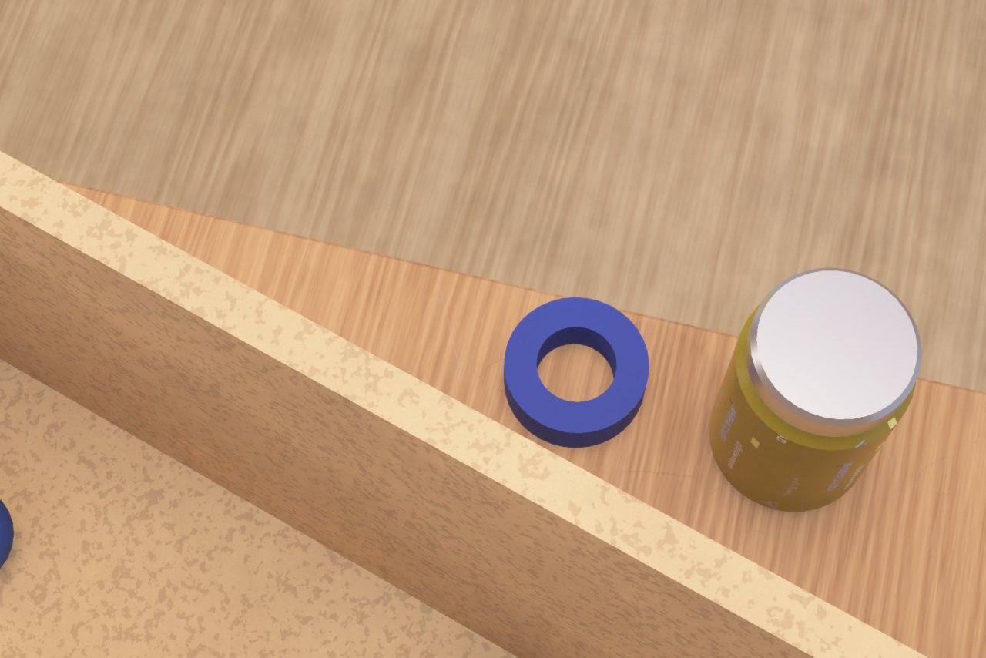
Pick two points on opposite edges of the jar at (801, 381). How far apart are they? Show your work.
Physical size: about 6.2 cm
Opposite edges: (739, 337), (884, 440)
Apparent size = sqrt((884 - 739)^2 + (440 - 337)^2) = 178 px
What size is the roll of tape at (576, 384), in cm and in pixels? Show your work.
Physical size: about 6.1 cm
Opposite edges: (576, 297), (576, 448)
Apparent size = 448 - 297 = 151 px
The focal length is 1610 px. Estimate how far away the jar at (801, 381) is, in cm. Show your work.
Depth = focal length * physical size / apparent size = 1610 * 6.2 / 178 = 56.1 cm
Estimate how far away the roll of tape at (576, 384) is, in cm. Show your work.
Depth = focal length * physical size / apparent size = 1610 * 6.1 / 151 = 65.0 cm
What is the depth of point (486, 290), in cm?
67.5
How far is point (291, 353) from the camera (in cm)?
42.9
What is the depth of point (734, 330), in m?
1.436
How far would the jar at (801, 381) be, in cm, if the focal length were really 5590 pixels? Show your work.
Depth = focal length * physical size / apparent size = 5590 * 6.2 / 178 = 194.7 cm
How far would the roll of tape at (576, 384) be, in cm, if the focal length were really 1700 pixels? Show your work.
Depth = focal length * physical size / apparent size = 1700 * 6.1 / 151 = 68.7 cm
